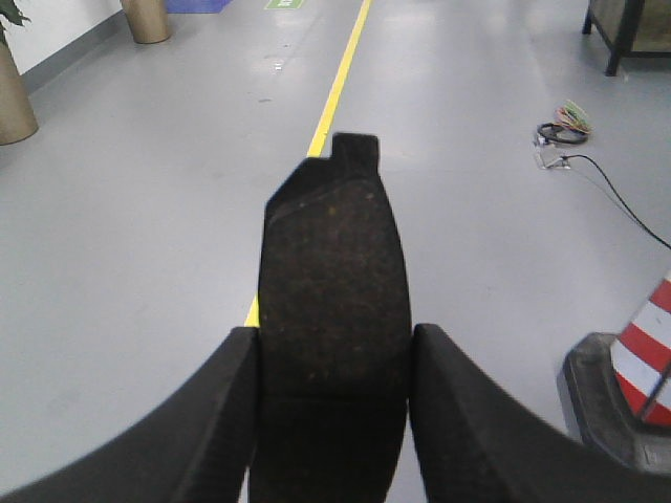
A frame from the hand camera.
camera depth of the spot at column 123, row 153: 7 feet
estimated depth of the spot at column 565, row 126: 7 feet
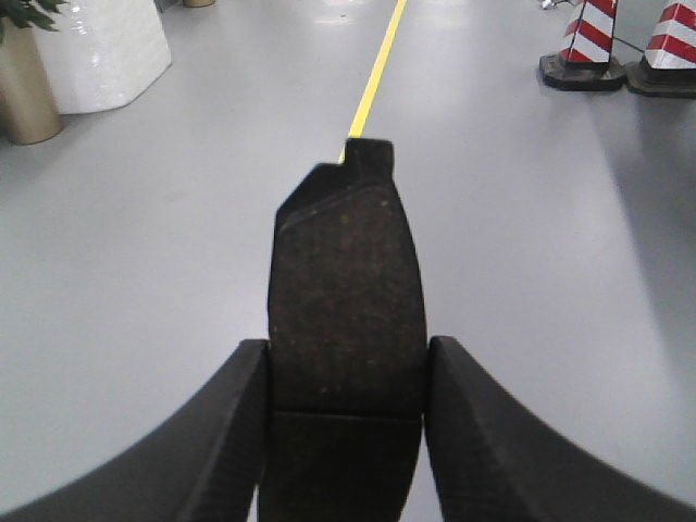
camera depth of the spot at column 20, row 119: 7 feet
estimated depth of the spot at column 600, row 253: 5 feet
